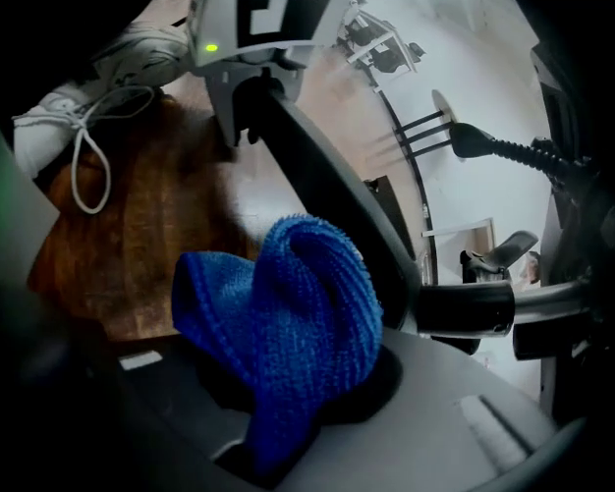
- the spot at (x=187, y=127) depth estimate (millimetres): 136
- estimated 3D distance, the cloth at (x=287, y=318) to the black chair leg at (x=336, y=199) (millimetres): 89
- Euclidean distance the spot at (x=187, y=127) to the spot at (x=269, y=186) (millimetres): 157
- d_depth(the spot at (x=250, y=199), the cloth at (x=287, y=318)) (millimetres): 140
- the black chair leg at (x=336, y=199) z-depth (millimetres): 110
